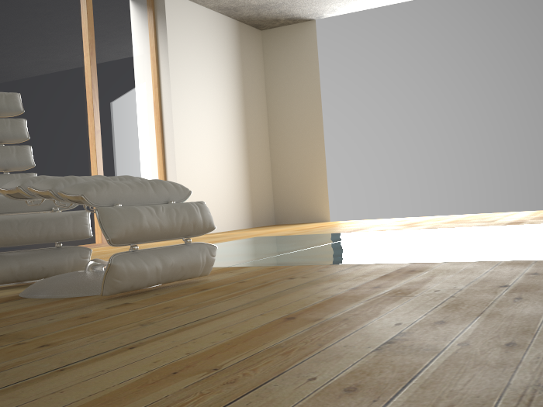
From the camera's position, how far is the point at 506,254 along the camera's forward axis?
2.81 metres

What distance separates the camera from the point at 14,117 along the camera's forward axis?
5101 mm

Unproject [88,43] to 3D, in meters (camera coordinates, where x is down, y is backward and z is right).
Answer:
(-1.39, -5.87, -1.58)

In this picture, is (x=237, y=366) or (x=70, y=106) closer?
(x=237, y=366)

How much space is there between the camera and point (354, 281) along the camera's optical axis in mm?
2255

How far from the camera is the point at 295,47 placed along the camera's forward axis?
8.41m

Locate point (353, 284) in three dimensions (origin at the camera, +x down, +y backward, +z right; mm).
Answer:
(256, -2177, 257)

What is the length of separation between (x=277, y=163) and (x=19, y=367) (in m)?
7.35

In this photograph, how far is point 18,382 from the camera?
1170mm

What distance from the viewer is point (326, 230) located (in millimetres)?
6039

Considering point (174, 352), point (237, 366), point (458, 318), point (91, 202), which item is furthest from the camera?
point (91, 202)

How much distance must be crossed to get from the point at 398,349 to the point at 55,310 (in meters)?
1.19

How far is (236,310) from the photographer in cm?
181

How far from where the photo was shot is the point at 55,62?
552 centimetres

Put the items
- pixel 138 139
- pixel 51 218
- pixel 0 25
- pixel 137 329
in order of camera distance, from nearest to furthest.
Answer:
pixel 137 329, pixel 51 218, pixel 0 25, pixel 138 139

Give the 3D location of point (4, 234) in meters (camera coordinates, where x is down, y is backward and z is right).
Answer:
(0.13, -2.79, -1.09)

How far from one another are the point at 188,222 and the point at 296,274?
0.45 m

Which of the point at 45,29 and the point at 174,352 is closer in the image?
the point at 174,352

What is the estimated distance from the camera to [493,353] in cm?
115

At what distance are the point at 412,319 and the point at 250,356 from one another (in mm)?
441

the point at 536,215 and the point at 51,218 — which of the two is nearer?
the point at 51,218

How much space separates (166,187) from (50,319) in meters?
0.84

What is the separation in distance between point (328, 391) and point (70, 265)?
221cm
